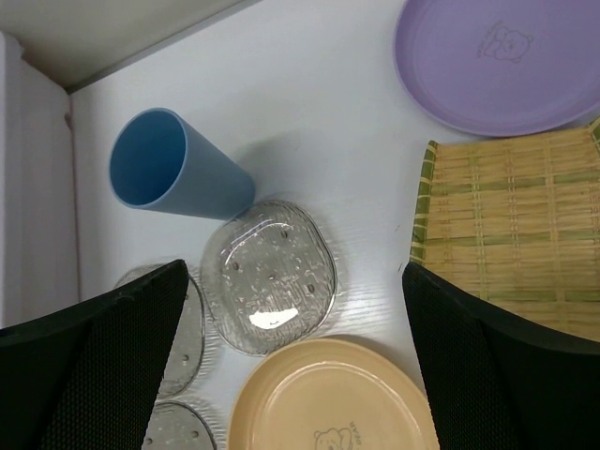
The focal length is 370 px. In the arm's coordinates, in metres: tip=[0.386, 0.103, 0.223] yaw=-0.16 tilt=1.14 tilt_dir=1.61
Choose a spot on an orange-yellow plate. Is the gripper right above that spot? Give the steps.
Orange-yellow plate: pixel (328, 398)
Going straight down, the gripper lands at: (394, 291)
Gap right in the picture ~ -0.062 m
Gap up in the picture ~ -0.095 m
Picture right, in the arm's axes = (cos(yaw), sin(yaw)) = (cos(-0.16), sin(-0.16)) = (0.987, -0.159)
Picture up, in the arm's axes = (-sin(yaw), cos(yaw)) = (0.159, 0.987)
Move = gap right * picture right + gap up * picture up = -0.062 * (0.987, -0.159) + (-0.095) * (0.159, 0.987) = (-0.076, -0.084) m
New position = tip + move = (0.386, 0.103) + (-0.076, -0.084) = (0.310, 0.019) m
Length of the move = sqrt((-0.076)**2 + (-0.084)**2) = 0.113 m
Lined up (within 0.02 m)? 0.113 >= 0.02, so no
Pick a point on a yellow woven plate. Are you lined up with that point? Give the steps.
Yellow woven plate: pixel (516, 225)
Going straight down, the gripper lands at: (394, 291)
Gap right in the picture ~ 0.101 m
Gap up in the picture ~ 0.050 m
Picture right, in the arm's axes = (cos(yaw), sin(yaw)) = (cos(-0.16), sin(-0.16)) = (0.987, -0.159)
Picture up, in the arm's axes = (-sin(yaw), cos(yaw)) = (0.159, 0.987)
Move = gap right * picture right + gap up * picture up = 0.101 * (0.987, -0.159) + 0.050 * (0.159, 0.987) = (0.108, 0.033) m
New position = tip + move = (0.386, 0.103) + (0.108, 0.033) = (0.494, 0.136) m
Length of the move = sqrt(0.108**2 + 0.033**2) = 0.113 m
Lined up (within 0.02 m)? 0.113 >= 0.02, so no
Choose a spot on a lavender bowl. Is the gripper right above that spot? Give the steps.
Lavender bowl: pixel (497, 61)
Going straight down, the gripper lands at: (394, 291)
Gap right in the picture ~ 0.104 m
Gap up in the picture ~ 0.201 m
Picture right, in the arm's axes = (cos(yaw), sin(yaw)) = (cos(-0.16), sin(-0.16)) = (0.987, -0.159)
Picture up, in the arm's axes = (-sin(yaw), cos(yaw)) = (0.159, 0.987)
Move = gap right * picture right + gap up * picture up = 0.104 * (0.987, -0.159) + 0.201 * (0.159, 0.987) = (0.135, 0.182) m
New position = tip + move = (0.386, 0.103) + (0.135, 0.182) = (0.521, 0.285) m
Length of the move = sqrt(0.135**2 + 0.182**2) = 0.227 m
Lined up (within 0.02 m)? 0.227 >= 0.02, so no
